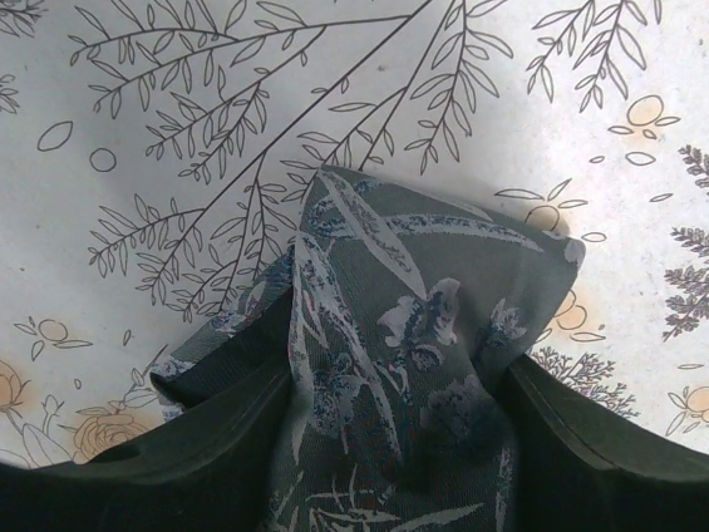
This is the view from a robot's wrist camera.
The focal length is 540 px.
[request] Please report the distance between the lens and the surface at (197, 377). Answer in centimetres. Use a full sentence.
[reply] From the viewpoint of this photo, the surface at (197, 377) is 15.4 centimetres away.
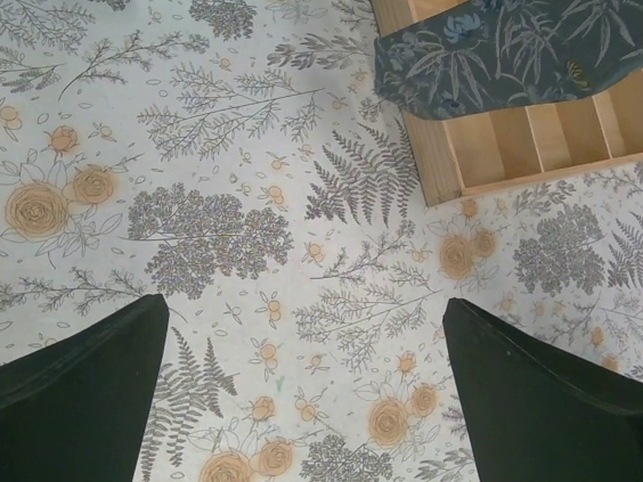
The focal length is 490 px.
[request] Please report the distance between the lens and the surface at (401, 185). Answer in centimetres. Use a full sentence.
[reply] From the viewpoint of this photo, the surface at (401, 185) is 47.5 centimetres away.
